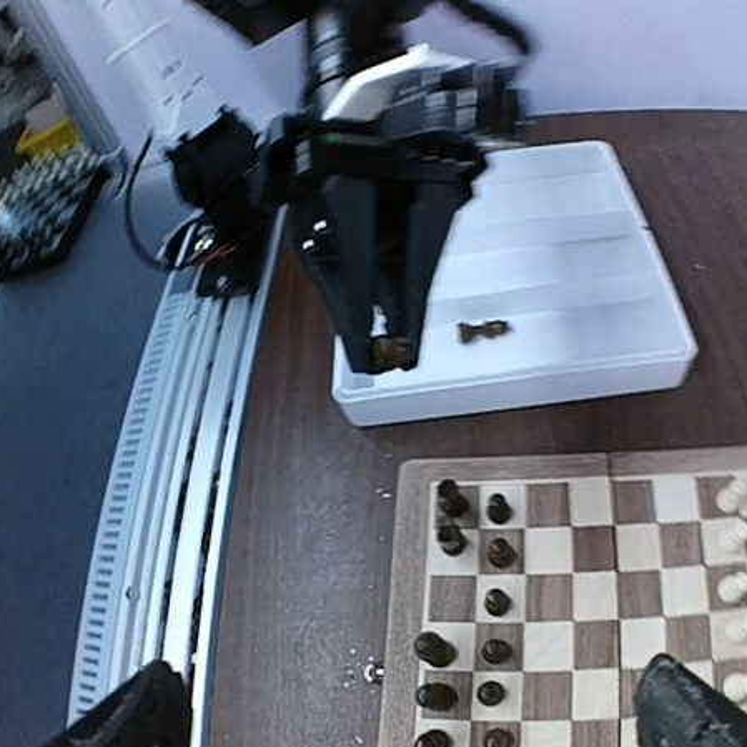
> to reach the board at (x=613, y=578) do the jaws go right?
Yes.
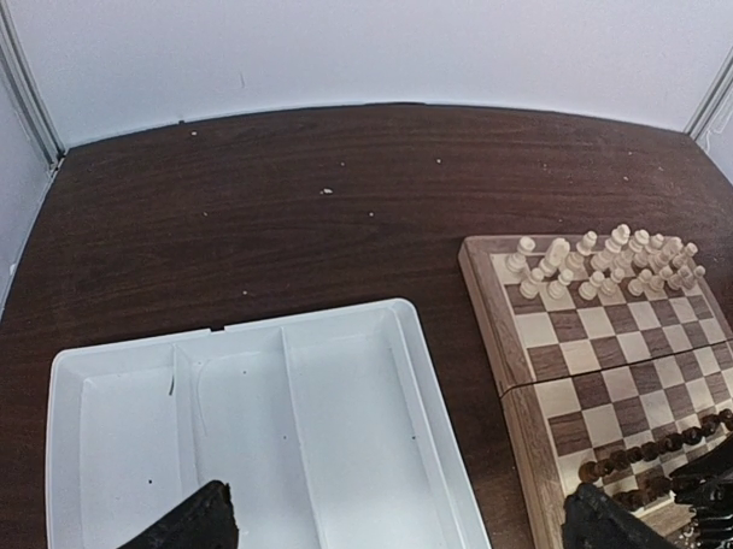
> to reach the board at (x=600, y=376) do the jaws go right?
Yes.
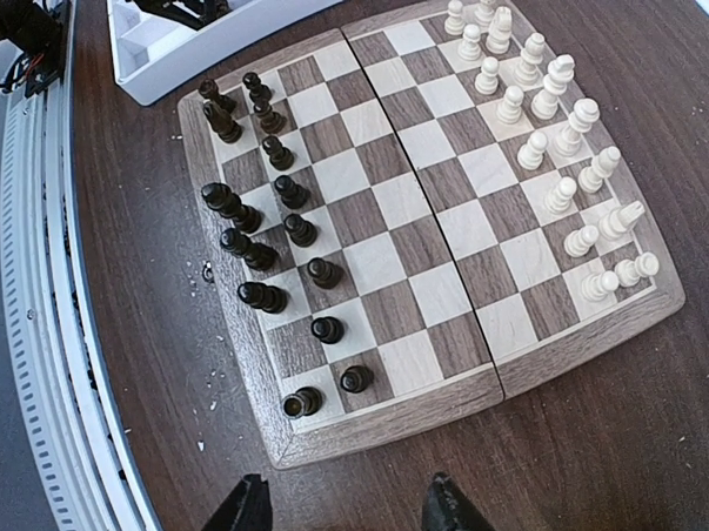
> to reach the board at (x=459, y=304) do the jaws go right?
Yes.
